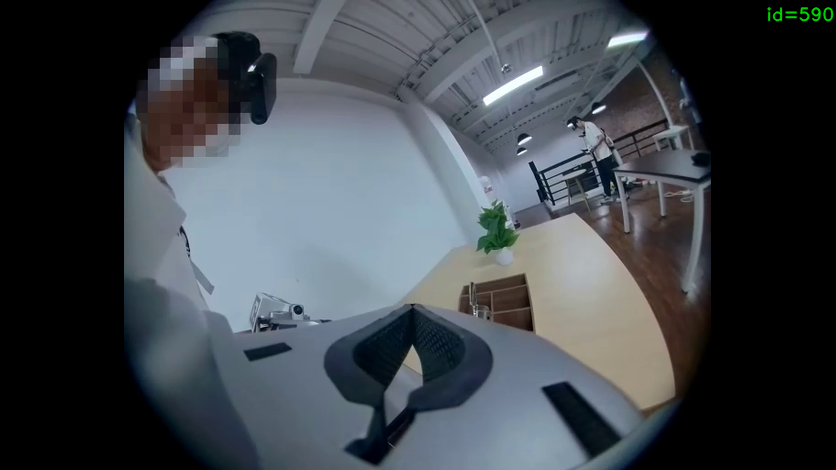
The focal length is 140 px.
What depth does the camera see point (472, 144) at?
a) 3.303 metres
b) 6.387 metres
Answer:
a
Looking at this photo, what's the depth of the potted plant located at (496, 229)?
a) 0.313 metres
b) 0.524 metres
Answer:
b
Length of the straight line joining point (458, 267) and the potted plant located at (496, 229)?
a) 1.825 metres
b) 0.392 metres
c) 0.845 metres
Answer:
b
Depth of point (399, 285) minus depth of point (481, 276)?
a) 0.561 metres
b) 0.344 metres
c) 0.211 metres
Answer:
c
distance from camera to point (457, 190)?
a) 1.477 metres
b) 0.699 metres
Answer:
a
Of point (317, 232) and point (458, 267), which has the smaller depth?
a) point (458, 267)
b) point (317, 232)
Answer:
b
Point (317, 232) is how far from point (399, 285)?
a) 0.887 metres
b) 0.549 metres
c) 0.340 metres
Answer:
b
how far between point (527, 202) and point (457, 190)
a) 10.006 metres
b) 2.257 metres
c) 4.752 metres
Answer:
c
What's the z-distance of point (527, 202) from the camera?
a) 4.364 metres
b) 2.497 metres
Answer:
a
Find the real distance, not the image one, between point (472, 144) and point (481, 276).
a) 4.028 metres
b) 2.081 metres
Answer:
a
